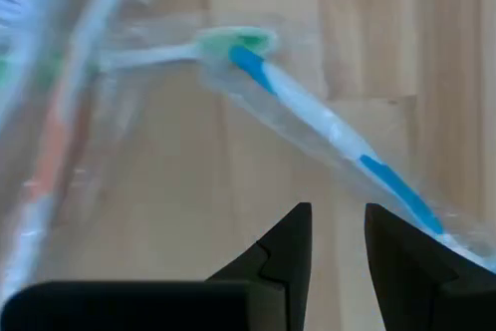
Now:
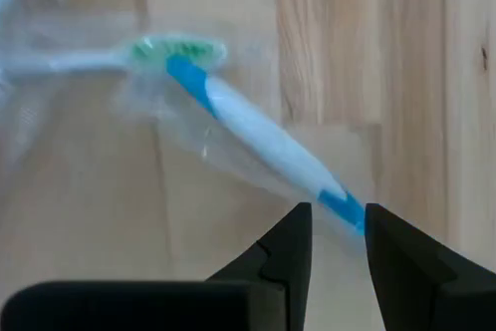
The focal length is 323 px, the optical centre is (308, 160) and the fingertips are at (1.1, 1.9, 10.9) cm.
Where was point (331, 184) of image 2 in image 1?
[370, 150]
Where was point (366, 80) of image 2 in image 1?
[401, 56]
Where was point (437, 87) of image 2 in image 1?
[472, 58]
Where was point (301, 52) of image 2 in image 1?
[341, 35]
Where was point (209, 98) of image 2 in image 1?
[266, 80]
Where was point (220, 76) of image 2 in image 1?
[273, 61]
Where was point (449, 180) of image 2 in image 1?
[483, 147]
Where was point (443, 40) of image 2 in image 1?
[478, 13]
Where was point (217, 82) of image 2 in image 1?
[270, 66]
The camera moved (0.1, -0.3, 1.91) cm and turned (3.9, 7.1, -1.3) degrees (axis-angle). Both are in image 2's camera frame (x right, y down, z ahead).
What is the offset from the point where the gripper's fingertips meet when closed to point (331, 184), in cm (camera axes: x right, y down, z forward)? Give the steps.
In image 1: (370, 150)
Lens distortion: small
Without the rotation = (370, 150) rotated by (-3.9, -7.1, 1.3) degrees = (329, 173)
Disparity in y = 173 - 184 = -11 px
Pixels from centre = 173 - 160 = 13 px
Depth = (focal length * move down - pixels from centre * move ahead) / disparity = (323 * (-0.3) - 13 * 1.91) / (-11) = (-96.9 - 24.83) / (-11) = -121.73 / (-11) = 11.1 cm
Right of the camera = (x - centre x) * depth / focal length = (331 - 308) * 11.1 / 323 = 0.8 cm
Down from the camera = (y - centre y) * depth / focal length = (184 - 160) * 11.1 / 323 = 0.8 cm
From the fingertips = (right, down, depth) - fingertips = (0.8, 0.8, 11.1) - (1.1, 1.9, 10.9) = (-0.3, -1.1, 0.2) cm
Between the fingers? maybe
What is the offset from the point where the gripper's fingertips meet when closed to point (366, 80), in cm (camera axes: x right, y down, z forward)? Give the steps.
In image 1: (401, 56)
Lens distortion: small
Without the rotation = (401, 56) rotated by (-3.9, -7.1, 1.3) degrees = (360, 84)
Disparity in x = 360 - 366 = -6 px, too small to triangulate
Depth by eye ~ 13.4 cm
Right of the camera = (x - centre x) * depth / focal length = (366 - 308) * 13.4 / 323 = 2.4 cm
Down from the camera = (y - centre y) * depth / focal length = (80 - 160) * 13.4 / 323 = -3.3 cm
From the fingertips = (right, down, depth) - fingertips = (2.4, -3.3, 13.4) - (1.1, 1.9, 10.9) = (1.3, -5.2, 2.5) cm
Between the fingers? no
